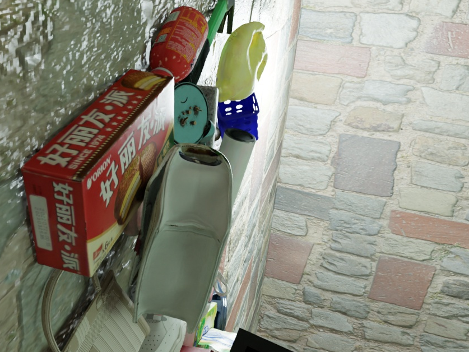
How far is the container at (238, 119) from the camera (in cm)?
107.9
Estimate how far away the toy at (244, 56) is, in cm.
96.1
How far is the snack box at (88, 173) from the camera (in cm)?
54.5
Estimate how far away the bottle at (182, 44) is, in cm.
68.0
